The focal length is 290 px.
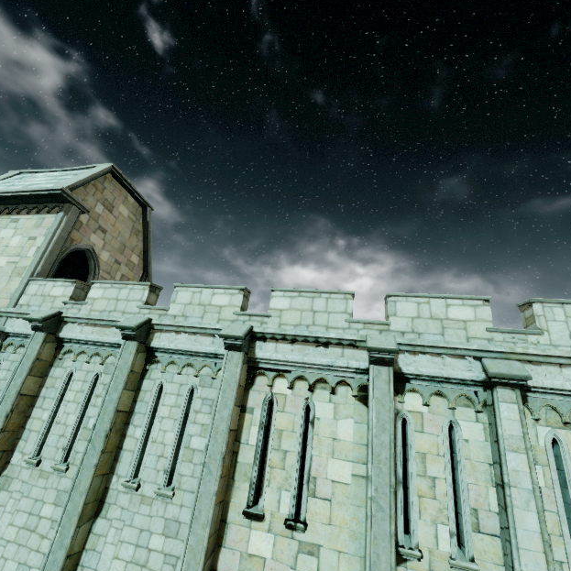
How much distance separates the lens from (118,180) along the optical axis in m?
14.8

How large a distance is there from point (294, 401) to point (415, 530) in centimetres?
342

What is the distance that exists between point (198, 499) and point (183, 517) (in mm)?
918

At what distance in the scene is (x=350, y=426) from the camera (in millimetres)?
6866

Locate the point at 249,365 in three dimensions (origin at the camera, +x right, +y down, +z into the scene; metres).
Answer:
(-0.97, 2.17, 7.88)

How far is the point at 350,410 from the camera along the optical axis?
701cm

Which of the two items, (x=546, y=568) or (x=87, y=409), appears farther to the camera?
(x=87, y=409)

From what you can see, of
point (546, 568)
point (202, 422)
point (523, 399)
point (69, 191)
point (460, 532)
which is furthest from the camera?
point (69, 191)

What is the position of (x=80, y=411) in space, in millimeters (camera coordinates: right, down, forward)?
(-5911, 3658, 8351)

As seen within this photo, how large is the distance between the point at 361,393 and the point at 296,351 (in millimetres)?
1880

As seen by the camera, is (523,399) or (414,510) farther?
(523,399)

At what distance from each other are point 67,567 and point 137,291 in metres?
6.81

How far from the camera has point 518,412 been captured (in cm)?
608

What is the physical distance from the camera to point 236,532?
6.40m

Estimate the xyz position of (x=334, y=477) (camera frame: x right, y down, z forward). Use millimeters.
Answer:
(1098, 4281, 6497)

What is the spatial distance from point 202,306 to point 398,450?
6.28 meters

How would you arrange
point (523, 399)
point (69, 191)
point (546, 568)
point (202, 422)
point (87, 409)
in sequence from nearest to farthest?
point (546, 568) < point (523, 399) < point (202, 422) < point (87, 409) < point (69, 191)

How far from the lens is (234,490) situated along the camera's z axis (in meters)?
6.76

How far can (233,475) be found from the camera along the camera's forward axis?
690 cm

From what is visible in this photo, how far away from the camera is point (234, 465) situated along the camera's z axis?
6993 millimetres

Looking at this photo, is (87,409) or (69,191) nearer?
(87,409)

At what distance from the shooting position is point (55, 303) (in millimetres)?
10029

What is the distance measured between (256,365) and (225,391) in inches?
42.1
